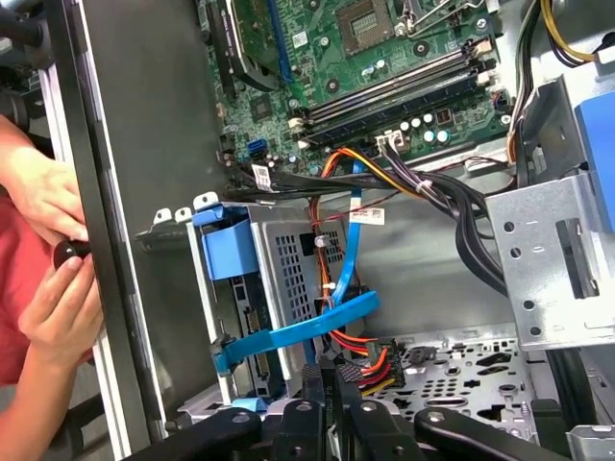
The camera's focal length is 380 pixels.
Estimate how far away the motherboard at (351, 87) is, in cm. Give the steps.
Physical span ~ 25.4 cm
Edges: (214, 87), (497, 87)
Span in pixels = 497 - 214 = 283 px
Distance from the camera = focal length * physical span / span in pixels = 380 * 25.4 / 283 = 34.1 cm
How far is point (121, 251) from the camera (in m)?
0.228
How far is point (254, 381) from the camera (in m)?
0.209
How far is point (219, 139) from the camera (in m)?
0.367
